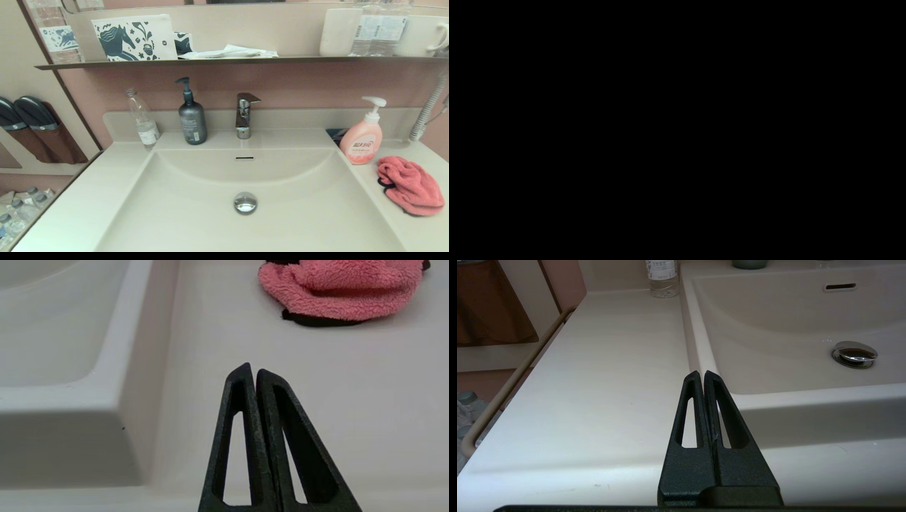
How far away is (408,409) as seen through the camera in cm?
24.2

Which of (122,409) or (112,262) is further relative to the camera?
(112,262)

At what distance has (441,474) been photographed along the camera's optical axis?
0.209m

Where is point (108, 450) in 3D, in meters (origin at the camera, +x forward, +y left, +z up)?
(0.193, 0.056, -0.031)

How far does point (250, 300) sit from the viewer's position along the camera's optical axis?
1.075 ft

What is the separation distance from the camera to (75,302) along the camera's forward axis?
0.383 metres

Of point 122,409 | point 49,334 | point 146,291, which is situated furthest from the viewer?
point 49,334

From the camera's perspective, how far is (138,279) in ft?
0.833

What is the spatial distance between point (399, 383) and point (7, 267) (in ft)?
1.282

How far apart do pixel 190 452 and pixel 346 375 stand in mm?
115

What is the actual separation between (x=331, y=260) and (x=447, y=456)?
0.491 ft

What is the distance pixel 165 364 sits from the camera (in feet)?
0.907

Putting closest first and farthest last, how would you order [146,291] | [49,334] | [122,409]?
[122,409] < [146,291] < [49,334]

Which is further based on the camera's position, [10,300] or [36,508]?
[10,300]

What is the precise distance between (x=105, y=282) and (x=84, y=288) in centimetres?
2.3

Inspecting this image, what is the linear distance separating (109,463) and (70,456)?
1.8 cm

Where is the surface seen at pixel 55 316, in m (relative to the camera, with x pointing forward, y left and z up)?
(0.382, 0.159, 0.065)

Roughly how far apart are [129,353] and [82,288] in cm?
21.5

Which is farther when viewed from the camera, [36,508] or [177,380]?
[177,380]

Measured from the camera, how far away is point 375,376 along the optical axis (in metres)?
0.263

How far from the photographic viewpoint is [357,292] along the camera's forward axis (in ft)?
0.974

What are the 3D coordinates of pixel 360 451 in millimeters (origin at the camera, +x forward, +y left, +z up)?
(222, -75, -36)

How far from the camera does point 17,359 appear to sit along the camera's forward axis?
34.8 cm
